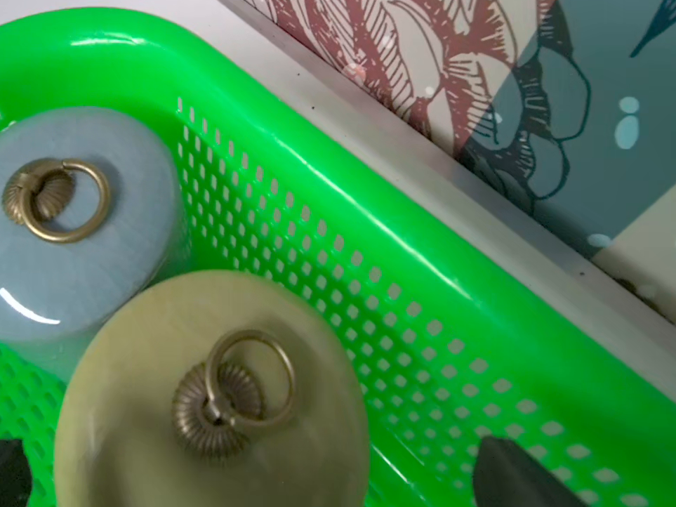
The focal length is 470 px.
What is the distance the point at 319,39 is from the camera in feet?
1.084

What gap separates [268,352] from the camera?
0.400 feet

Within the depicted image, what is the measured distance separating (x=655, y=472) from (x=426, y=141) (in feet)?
0.696

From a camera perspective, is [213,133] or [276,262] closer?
[213,133]

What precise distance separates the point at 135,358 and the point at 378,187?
85mm

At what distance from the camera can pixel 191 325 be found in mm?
124

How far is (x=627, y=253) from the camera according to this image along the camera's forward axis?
290 millimetres

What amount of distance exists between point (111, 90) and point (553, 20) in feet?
0.684

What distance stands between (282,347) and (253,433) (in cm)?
2.0

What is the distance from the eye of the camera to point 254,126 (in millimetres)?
157

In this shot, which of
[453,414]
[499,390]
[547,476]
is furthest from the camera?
[453,414]

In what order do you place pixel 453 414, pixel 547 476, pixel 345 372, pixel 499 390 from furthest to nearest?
1. pixel 453 414
2. pixel 499 390
3. pixel 345 372
4. pixel 547 476

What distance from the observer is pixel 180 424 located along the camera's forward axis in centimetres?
11.2

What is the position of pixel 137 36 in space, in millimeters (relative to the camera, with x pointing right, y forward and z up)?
(-77, 164, 78)

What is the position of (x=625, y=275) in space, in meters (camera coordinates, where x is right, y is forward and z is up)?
(0.151, 0.296, -0.008)

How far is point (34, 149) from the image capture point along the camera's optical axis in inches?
5.35

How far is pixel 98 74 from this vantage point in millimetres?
169

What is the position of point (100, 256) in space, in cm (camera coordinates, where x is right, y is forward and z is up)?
(-6.8, 12.7, -0.1)

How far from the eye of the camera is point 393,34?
29.4 centimetres

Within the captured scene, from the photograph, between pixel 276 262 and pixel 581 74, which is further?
pixel 581 74

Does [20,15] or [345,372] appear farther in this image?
[20,15]

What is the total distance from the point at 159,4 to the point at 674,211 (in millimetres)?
322
